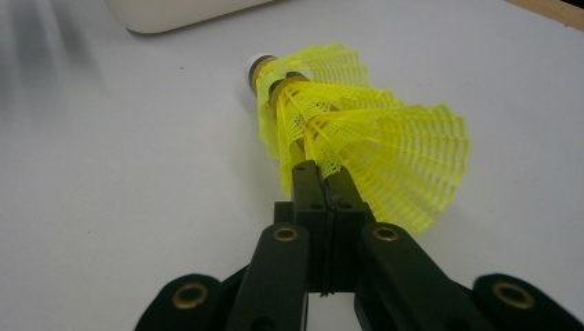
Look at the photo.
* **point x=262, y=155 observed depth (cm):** 17.3
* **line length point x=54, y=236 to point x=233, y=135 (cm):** 10.3
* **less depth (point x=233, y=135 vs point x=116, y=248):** point x=116, y=248
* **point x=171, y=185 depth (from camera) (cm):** 16.1
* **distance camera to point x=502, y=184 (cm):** 15.8
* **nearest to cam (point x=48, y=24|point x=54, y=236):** point x=54, y=236
